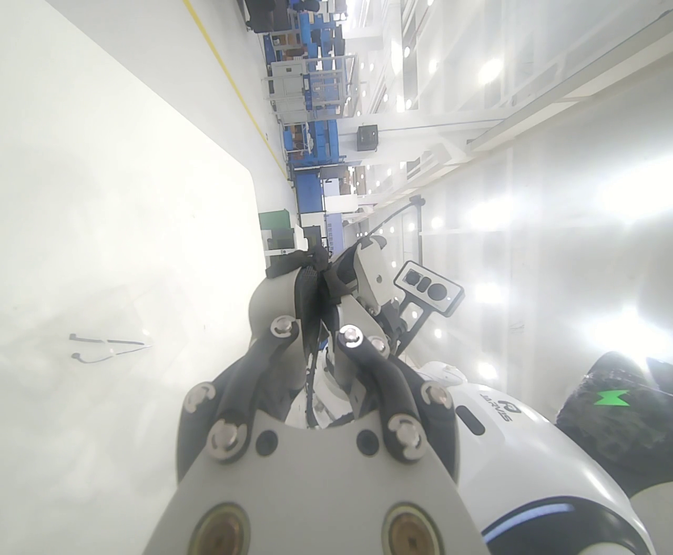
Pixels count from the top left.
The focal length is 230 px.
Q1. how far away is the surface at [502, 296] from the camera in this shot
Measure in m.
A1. Maybe 4.235 metres.

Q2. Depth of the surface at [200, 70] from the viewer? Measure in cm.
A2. The depth is 199.5 centimetres.

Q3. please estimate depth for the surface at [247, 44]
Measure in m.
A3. Approximately 3.396 metres.

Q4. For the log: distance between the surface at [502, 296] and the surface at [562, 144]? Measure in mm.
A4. roughly 2439 millimetres

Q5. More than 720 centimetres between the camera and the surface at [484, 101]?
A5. no

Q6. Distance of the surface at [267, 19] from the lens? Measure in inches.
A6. I'd say 133.1 inches.

